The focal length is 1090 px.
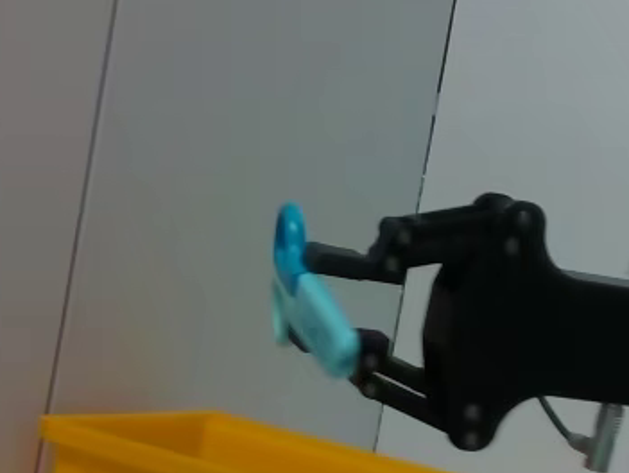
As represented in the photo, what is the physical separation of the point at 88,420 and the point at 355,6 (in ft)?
1.26

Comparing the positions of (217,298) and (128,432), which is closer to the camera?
(128,432)

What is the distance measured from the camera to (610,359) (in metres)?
0.37

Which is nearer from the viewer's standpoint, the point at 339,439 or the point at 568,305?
the point at 568,305

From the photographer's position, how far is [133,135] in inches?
23.95

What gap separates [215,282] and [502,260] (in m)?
0.36

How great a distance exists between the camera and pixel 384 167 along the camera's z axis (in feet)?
2.86

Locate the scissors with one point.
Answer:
[310,301]

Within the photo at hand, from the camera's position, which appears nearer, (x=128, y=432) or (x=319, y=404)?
(x=128, y=432)

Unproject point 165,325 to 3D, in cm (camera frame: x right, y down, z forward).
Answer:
(-8.9, 5.3, 65.3)

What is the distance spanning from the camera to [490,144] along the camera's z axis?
0.91 metres

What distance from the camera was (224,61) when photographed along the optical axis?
67.3 centimetres

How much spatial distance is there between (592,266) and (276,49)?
319 millimetres

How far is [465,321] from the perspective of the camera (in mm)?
360

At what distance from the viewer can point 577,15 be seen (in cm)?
89.1

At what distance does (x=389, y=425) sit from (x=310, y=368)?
145mm

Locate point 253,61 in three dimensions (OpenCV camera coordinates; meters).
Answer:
(-0.038, -0.110, 0.699)

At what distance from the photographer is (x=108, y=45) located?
0.58m
